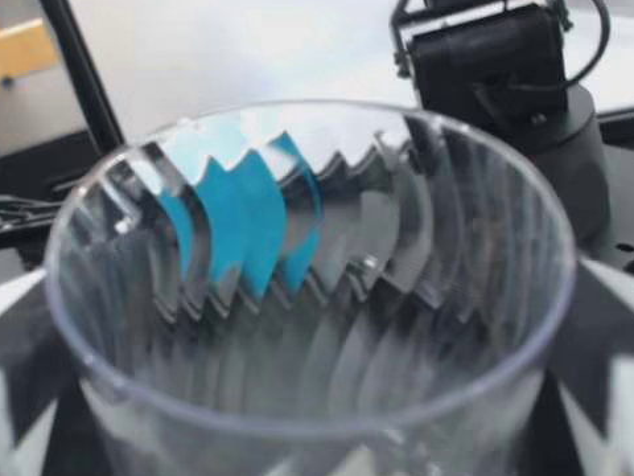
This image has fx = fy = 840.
the spot at pixel (365, 69) depth from viewpoint:
85.6 centimeters.
the spot at pixel (4, 165) vs the spot at pixel (320, 66) depth delta:
113.3 centimeters.
depth of the spot at pixel (178, 3):
75.4 centimeters.
